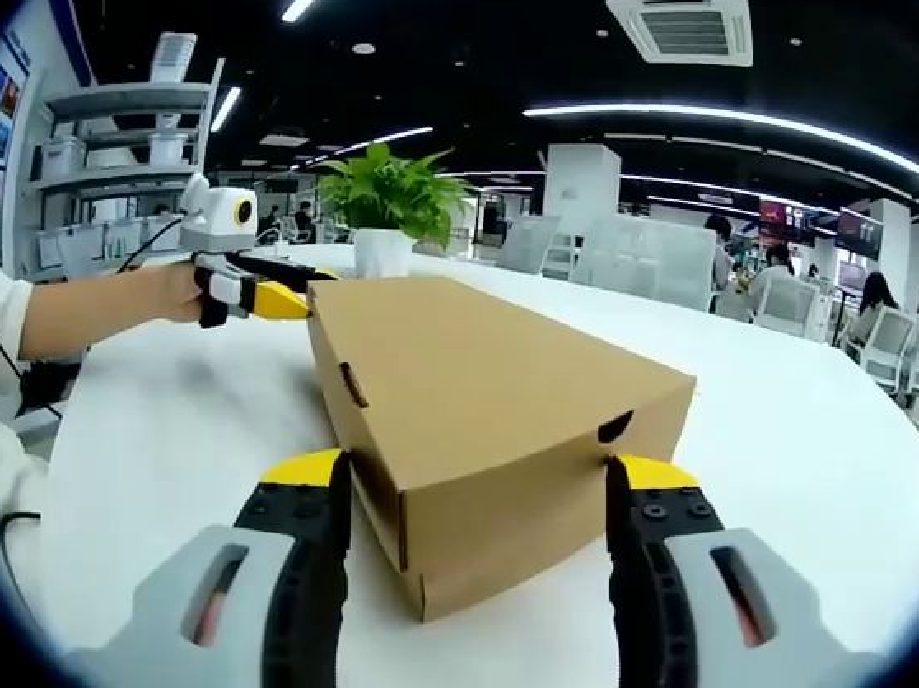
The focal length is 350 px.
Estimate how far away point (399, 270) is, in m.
0.83
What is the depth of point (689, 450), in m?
0.23
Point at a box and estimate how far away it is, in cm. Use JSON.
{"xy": [468, 402], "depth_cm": 11.4}
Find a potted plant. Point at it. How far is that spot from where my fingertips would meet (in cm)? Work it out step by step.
Where the fingertips would meet: pixel (492, 445), depth ≈ 12.8 cm
Potted plant: pixel (396, 198), depth ≈ 73.2 cm
Forward = object depth − fingertip depth = 73.2 − 12.8 = 60.4 cm
Right of the fingertips ≈ -16.1 cm
Down from the fingertips ≈ -28.9 cm
Distance = √(forward² + right² + down²) = √(60.4² + (-16.1)² + (-28.9)²) = 68.9 cm
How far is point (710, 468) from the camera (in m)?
0.20
